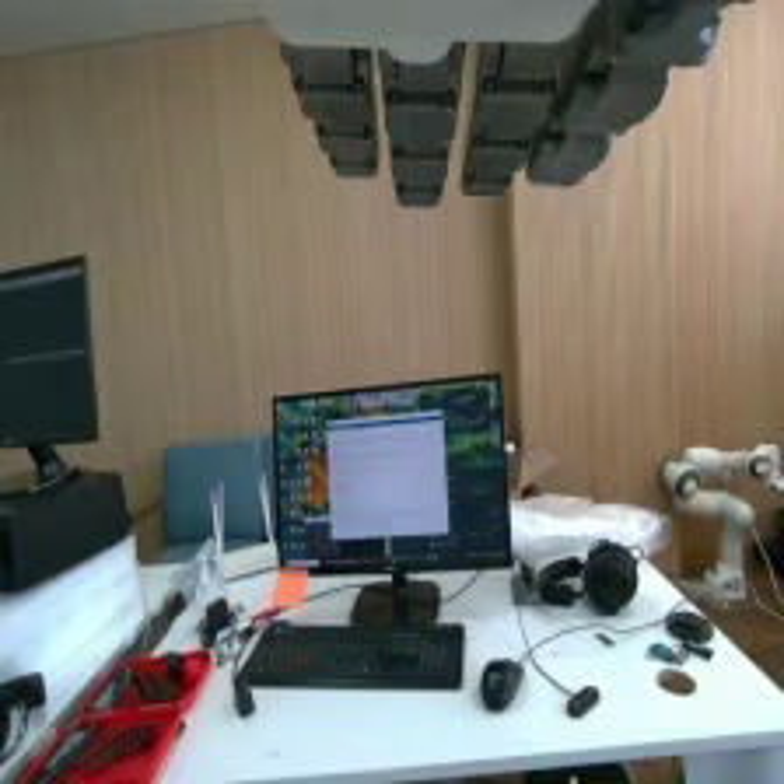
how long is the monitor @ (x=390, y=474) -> It's about 53.8 centimetres long.
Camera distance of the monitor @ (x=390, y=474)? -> Maybe 111.4 centimetres.
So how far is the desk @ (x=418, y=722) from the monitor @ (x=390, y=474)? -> About 41.5 centimetres apart.
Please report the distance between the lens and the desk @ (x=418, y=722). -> Approximately 81.3 centimetres.
